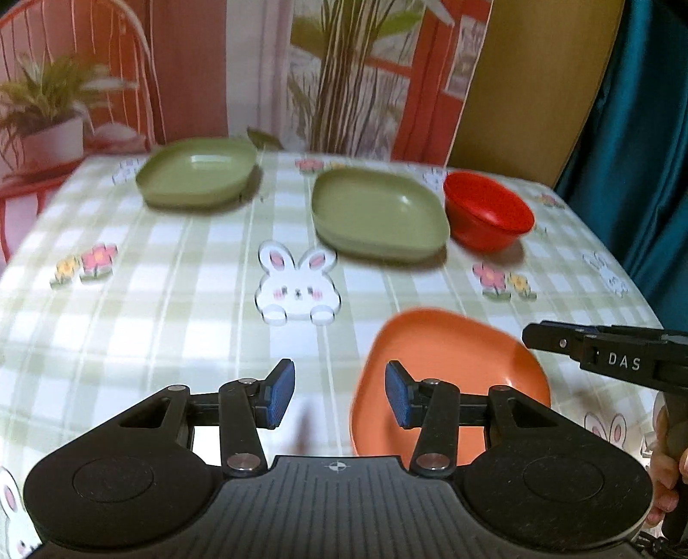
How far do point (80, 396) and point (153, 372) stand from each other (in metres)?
0.067

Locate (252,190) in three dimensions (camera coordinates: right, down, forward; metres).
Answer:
(-0.102, -0.120, 0.364)

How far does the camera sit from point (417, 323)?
0.234 m

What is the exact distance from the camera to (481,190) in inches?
14.54

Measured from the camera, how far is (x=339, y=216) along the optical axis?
33.8 cm

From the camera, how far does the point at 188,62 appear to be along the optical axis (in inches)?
13.46

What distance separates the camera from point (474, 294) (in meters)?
0.300

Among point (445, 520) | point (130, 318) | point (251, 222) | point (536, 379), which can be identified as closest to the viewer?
point (445, 520)

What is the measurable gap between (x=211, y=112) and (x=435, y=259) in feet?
1.325

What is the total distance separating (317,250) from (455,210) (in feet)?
0.499

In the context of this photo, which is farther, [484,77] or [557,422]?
[484,77]

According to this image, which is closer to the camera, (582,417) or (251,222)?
(582,417)

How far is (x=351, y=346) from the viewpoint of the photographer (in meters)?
0.242

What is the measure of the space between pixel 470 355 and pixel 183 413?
215 millimetres

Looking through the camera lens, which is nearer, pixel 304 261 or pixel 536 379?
pixel 536 379

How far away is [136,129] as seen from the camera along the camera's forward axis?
409mm

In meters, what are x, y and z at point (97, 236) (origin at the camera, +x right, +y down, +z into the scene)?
(-0.263, -0.059, 0.277)

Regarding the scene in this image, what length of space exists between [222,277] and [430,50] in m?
0.448

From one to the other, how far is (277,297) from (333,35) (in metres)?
0.382

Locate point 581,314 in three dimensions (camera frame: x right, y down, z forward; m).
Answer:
(0.295, 0.030, 0.305)

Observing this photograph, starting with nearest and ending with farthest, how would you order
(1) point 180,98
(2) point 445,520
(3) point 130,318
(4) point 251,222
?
(2) point 445,520 < (3) point 130,318 < (4) point 251,222 < (1) point 180,98

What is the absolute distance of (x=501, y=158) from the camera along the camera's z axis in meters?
0.554

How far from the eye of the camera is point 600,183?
47.4 cm
